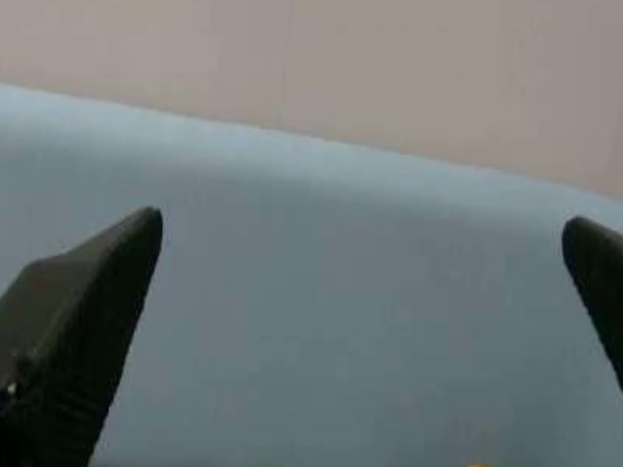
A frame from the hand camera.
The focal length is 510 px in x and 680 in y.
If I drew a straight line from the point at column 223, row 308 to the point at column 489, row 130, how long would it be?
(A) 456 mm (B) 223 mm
(A)

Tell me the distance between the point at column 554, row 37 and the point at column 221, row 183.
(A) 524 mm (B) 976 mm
(A)

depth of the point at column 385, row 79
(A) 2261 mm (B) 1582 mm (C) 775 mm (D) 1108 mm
(C)

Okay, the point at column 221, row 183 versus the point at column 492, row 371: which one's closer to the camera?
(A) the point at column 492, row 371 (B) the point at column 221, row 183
(B)

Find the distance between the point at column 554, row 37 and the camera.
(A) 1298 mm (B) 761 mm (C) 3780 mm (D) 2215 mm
(B)

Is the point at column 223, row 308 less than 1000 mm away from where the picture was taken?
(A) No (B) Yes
(B)

